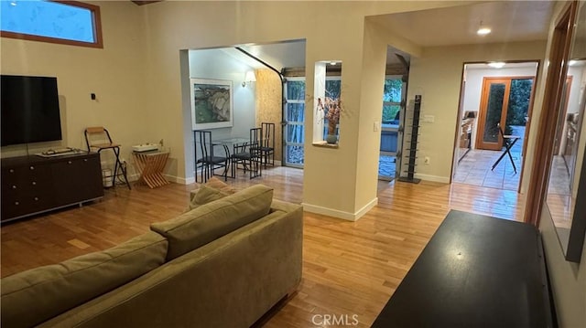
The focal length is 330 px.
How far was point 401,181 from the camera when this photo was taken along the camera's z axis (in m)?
6.00

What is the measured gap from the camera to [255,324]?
2195mm

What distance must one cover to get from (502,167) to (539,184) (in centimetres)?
481

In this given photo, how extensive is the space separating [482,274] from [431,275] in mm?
210

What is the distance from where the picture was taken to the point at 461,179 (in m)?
6.15

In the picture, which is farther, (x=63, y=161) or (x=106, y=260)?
(x=63, y=161)

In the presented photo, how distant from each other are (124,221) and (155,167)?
5.92ft

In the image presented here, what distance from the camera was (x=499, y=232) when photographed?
1.70 meters

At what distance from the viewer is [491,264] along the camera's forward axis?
1372mm

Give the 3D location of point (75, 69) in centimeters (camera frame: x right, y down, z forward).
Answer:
(-313, -136, 479)

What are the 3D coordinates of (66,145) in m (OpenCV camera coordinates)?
(-3.26, -0.26, 4.79)

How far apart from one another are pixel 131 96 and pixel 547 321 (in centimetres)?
596

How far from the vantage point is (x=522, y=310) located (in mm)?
1092

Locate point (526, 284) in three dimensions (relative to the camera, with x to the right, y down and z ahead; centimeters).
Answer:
(87, 45, 124)

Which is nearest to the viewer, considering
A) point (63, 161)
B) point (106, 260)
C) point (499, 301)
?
point (499, 301)

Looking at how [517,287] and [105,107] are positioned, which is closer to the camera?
[517,287]

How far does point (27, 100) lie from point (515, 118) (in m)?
10.8

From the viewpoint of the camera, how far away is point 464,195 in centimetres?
516

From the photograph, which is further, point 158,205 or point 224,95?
point 224,95

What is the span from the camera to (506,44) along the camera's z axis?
511 centimetres

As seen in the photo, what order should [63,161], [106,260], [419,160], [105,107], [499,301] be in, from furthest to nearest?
[419,160] > [105,107] > [63,161] > [106,260] > [499,301]

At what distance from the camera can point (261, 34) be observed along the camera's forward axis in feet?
14.3

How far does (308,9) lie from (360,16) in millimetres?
681
